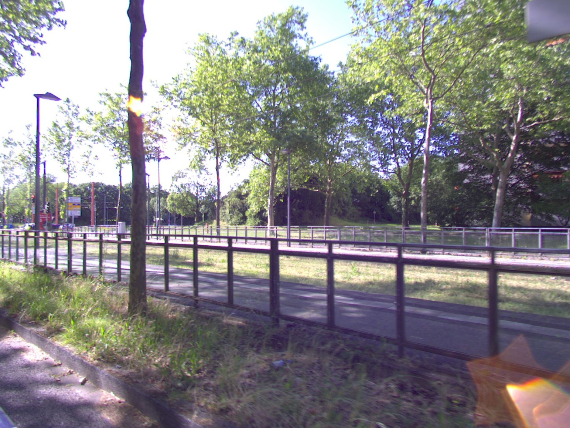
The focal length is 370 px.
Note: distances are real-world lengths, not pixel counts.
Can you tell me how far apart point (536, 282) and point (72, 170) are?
41.6 m

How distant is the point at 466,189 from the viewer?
3709 cm

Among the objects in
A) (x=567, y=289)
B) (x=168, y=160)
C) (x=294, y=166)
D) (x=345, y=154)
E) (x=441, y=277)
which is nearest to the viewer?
(x=567, y=289)

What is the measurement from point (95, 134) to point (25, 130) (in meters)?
21.9

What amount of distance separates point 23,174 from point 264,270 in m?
44.8

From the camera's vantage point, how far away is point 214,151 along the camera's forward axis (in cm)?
3238

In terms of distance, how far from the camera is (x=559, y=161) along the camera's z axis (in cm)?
3433

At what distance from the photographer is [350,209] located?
60.6 metres

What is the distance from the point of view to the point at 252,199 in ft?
151

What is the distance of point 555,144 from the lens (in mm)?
39748

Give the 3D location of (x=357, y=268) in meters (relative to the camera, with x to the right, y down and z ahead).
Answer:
(2.21, 1.62, 11.37)

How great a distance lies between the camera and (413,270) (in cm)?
1085

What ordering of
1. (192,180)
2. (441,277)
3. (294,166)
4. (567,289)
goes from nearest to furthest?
1. (567,289)
2. (441,277)
3. (294,166)
4. (192,180)

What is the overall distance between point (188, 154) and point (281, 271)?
27.6 meters

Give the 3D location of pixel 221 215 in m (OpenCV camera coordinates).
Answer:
(-10.14, 0.28, 58.12)

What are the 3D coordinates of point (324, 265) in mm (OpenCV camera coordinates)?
(1277, 1602, 11949)

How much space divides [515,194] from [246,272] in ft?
99.0

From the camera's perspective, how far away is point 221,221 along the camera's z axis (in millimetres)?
57777

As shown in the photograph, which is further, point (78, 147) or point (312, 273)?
point (78, 147)

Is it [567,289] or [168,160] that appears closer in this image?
[567,289]

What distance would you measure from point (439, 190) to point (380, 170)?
3018 cm

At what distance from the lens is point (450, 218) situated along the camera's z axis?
35204 mm

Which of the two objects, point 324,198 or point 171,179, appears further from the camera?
point 171,179
